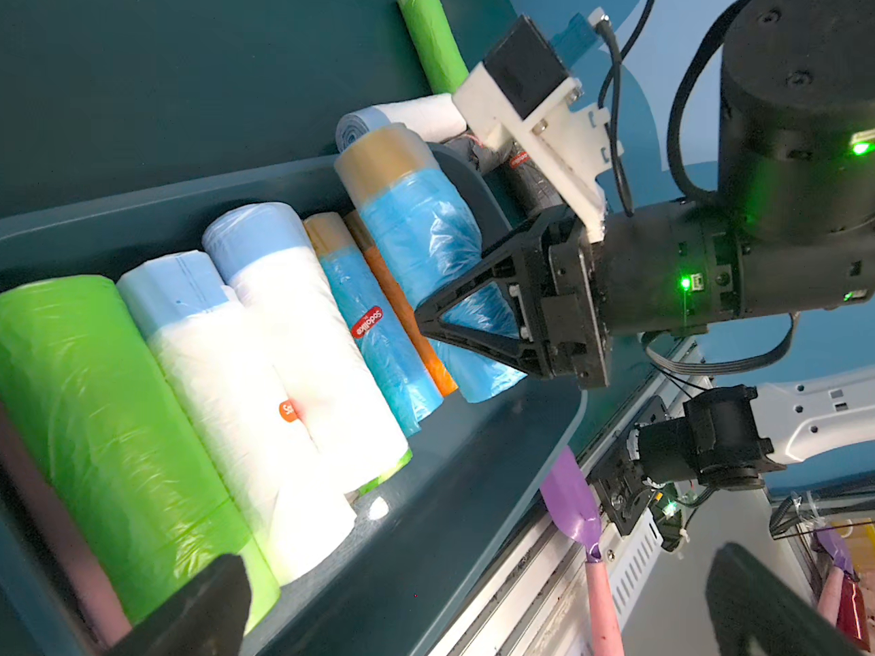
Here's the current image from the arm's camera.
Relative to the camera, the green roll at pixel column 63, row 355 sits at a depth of 162 mm.
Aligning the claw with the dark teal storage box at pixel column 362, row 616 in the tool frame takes 62 mm left and 175 mm down.
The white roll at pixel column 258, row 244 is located 185 mm from the end effector's fingertips.
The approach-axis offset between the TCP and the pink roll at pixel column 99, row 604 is 44 mm.
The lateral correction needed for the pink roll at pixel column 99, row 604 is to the left.
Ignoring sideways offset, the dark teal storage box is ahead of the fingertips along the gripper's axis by 91 mm.
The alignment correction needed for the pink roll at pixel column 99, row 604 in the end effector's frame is 143 mm left and 88 mm down.
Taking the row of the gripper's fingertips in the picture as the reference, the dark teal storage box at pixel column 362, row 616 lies below it.
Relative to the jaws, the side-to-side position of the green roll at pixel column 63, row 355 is 146 mm left.
